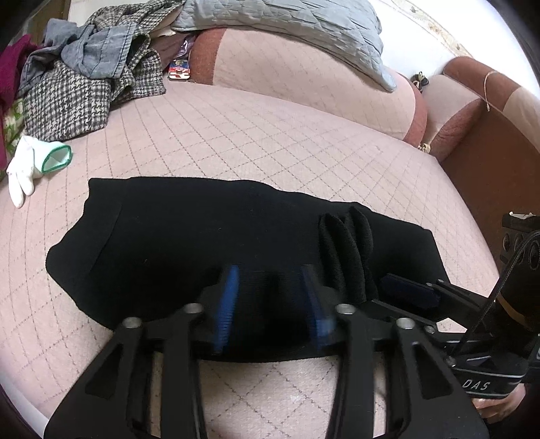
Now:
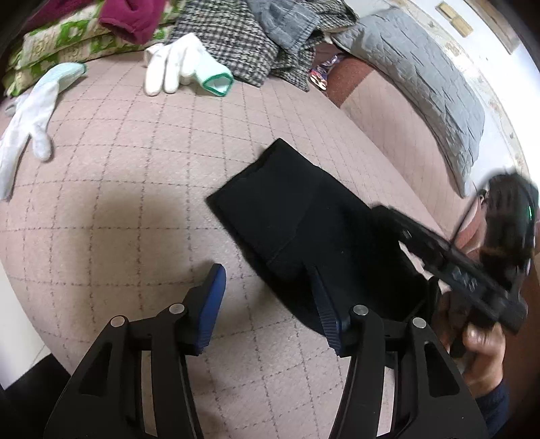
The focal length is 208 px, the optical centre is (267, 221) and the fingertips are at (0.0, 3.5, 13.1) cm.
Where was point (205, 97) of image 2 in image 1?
[55, 177]
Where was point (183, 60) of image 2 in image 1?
[23, 165]
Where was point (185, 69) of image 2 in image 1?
[27, 171]
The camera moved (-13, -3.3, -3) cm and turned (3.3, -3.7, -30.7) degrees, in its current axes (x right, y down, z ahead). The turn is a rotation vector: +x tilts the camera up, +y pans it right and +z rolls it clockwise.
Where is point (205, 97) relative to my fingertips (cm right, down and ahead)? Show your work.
In image 1: (55, 177)
Lens distortion: too large to triangulate
Estimated depth ≈ 21.3 cm
Right of the camera ≈ -7.6 cm
Down from the camera ≈ -15.0 cm
Offset = (right, down, depth) − fingertips = (-7.6, -15.0, 21.3) − (0.0, 3.5, 13.1) = (-7.6, -18.5, 8.2) cm
Between the fingers? no
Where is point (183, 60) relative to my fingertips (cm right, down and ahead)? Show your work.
In image 1: (23, 165)
Lens distortion: too large to triangulate
Estimated depth ≈ 16.2 cm
Right of the camera ≈ -9.1 cm
Down from the camera ≈ -17.5 cm
Offset = (right, down, depth) − fingertips = (-9.1, -17.5, 16.2) − (0.0, 3.5, 13.1) = (-9.1, -21.0, 3.1) cm
Between the fingers? no
